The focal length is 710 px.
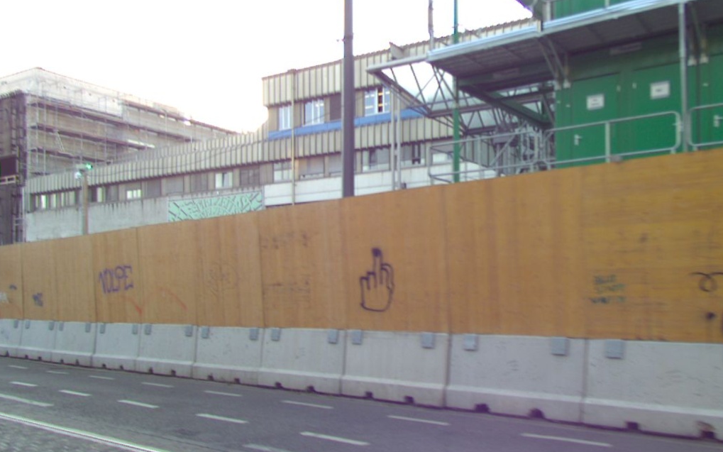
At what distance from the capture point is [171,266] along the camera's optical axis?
1423cm

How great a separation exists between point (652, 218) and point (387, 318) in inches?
161

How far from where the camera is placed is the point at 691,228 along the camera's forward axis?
24.6ft

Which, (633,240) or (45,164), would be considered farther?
(45,164)

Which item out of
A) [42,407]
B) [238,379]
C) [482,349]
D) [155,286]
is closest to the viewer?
[482,349]

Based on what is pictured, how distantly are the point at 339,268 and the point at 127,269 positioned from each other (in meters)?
6.39

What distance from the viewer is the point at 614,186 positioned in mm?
8100

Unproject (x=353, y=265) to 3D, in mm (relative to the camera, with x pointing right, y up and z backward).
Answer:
(-112, -604, -10875)

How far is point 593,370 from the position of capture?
320 inches

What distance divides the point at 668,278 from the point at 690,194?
91cm

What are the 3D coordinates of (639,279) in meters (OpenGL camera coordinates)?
(3.14, -0.58, -7.87)

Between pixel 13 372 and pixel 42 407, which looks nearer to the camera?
pixel 42 407

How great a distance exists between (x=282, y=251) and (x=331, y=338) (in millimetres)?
1783

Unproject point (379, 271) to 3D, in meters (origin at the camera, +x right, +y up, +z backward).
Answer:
(0.27, -0.66, -10.48)

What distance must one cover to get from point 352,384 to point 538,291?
338cm

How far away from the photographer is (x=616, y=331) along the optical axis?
802 centimetres

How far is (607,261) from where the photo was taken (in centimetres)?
813

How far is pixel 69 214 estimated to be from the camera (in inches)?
2397

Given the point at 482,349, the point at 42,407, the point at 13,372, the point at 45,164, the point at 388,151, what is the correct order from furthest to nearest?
the point at 45,164, the point at 388,151, the point at 13,372, the point at 42,407, the point at 482,349

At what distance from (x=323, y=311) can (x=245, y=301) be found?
78.2 inches

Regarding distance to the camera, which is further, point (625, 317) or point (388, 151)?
point (388, 151)

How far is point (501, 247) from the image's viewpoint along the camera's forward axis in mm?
9069

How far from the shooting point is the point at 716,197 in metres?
7.35
